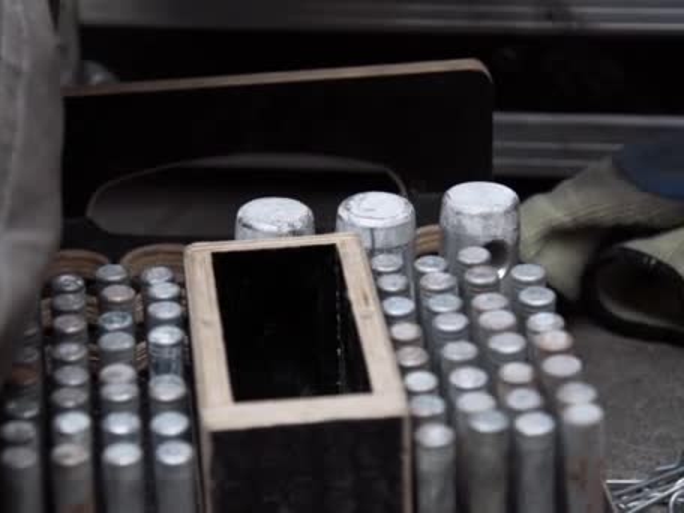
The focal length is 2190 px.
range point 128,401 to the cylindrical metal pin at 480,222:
0.14 m.
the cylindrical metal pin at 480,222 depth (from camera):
0.66 m.
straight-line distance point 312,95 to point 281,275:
0.15 m.
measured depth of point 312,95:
0.77 m.
